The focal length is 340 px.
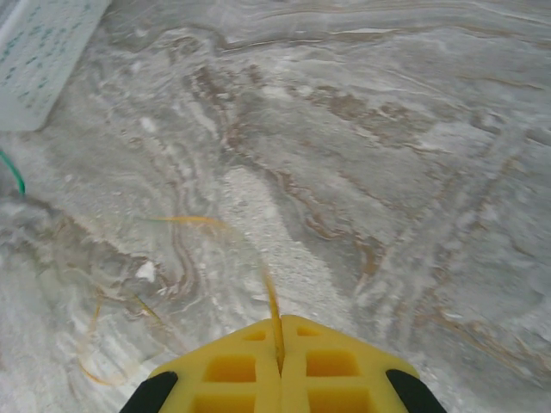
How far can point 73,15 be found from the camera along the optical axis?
0.540m

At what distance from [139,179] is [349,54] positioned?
25.6 cm

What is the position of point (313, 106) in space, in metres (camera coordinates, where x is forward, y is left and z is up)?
(0.331, -0.037, 0.099)

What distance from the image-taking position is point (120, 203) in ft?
1.158

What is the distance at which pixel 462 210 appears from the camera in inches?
9.82

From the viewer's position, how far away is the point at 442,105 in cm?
29.0

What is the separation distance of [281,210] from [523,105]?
215 millimetres

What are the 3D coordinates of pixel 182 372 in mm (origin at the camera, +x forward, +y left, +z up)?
(64, 18, -32)

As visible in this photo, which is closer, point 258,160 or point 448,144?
point 448,144

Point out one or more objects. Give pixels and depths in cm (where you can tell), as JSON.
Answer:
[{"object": "yellow cable", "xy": [272, 297]}, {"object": "marble table", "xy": [387, 155], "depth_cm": 28.6}]

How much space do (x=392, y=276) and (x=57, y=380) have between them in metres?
0.297

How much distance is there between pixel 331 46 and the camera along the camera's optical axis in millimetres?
357

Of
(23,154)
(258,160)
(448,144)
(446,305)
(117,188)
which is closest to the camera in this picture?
(446,305)

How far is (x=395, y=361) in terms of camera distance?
2.57 inches

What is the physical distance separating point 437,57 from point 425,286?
0.705 ft

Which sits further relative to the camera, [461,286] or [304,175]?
[304,175]

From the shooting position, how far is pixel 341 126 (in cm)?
31.2

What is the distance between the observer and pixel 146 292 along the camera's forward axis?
300 millimetres
